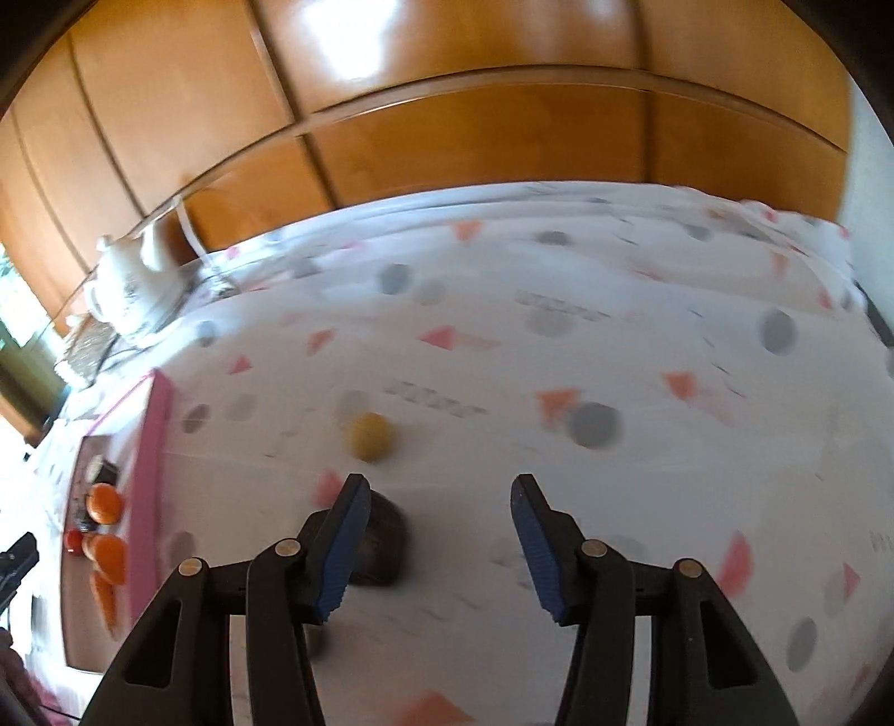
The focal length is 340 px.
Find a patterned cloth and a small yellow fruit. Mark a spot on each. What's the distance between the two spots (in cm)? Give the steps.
Patterned cloth: at (678, 356), depth ≈ 18.6 cm
Small yellow fruit: at (370, 434), depth ≈ 18.1 cm
Offset across the image ≈ 19.9 cm
Depth offset = 18.6 - 18.1 = 0.5 cm
Distance = sqrt(offset across the image^2 + depth offset^2) = sqrt(19.9^2 + 0.5^2) = 19.9 cm
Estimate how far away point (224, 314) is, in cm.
30.5
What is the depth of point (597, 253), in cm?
23.5
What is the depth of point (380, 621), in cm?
13.4
